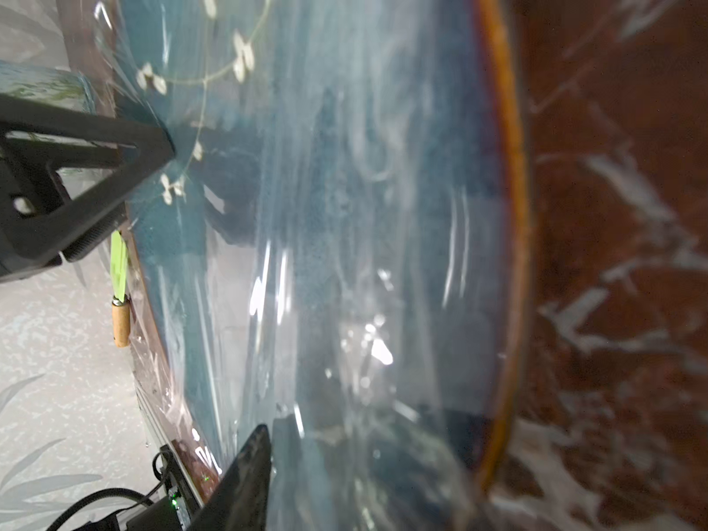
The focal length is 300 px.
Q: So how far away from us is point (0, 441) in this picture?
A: Roughly 17.2 inches.
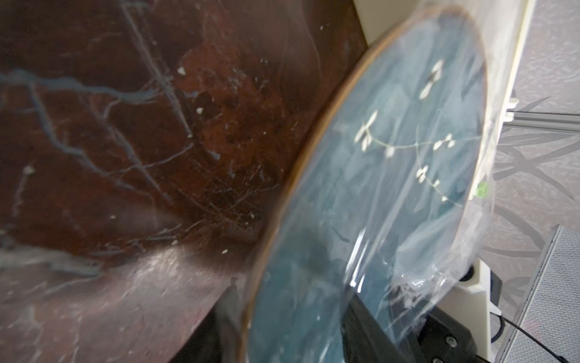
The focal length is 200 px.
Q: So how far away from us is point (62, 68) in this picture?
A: Roughly 2.5 inches.
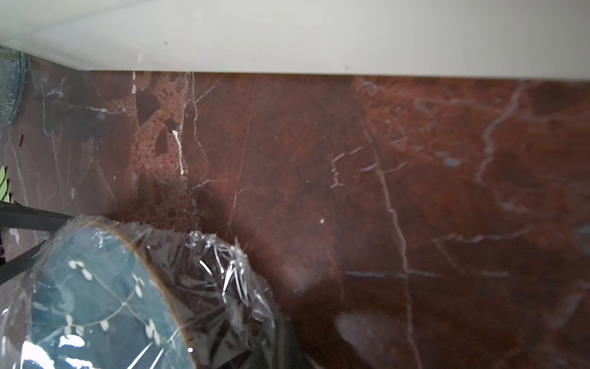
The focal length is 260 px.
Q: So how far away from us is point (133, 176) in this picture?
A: Roughly 6.6 inches.
